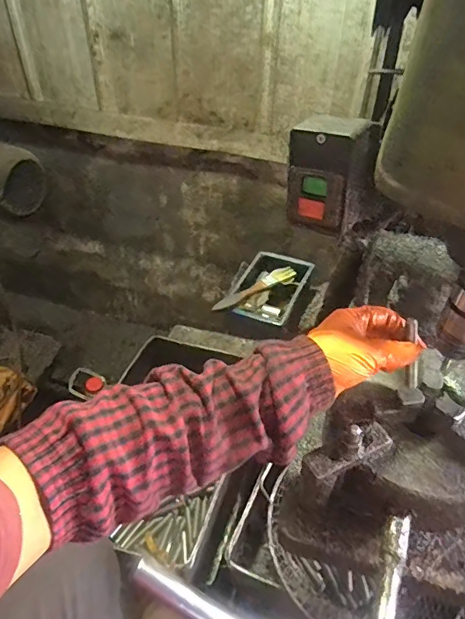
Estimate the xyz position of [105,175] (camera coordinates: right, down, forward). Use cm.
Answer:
(-45.9, -48.5, 165.3)

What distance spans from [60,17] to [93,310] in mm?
1210

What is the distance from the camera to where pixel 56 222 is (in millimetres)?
1853

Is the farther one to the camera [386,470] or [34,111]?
[34,111]

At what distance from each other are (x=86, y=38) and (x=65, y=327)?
1266 millimetres

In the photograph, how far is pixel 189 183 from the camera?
1522 mm

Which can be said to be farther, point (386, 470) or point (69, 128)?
point (69, 128)

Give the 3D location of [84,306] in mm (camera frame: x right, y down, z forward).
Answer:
(-684, -13, 2107)

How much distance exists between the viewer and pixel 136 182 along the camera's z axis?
1.632 metres

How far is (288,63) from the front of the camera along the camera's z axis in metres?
1.123

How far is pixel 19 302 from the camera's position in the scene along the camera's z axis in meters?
2.089

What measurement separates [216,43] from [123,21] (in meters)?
0.280

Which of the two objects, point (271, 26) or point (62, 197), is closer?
point (271, 26)

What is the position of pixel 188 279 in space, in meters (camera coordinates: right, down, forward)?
(-0.177, -0.120, 1.848)

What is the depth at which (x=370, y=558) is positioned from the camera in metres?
0.467

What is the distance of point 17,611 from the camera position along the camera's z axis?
0.473 meters

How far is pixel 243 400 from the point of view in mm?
385

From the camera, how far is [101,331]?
2.143 metres

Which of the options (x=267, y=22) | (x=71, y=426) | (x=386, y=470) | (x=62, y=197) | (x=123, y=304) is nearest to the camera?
(x=71, y=426)

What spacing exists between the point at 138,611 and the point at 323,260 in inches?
46.65

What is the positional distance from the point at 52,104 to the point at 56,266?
2.404ft

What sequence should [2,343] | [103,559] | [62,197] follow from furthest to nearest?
1. [62,197]
2. [2,343]
3. [103,559]

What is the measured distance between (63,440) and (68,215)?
1.625m
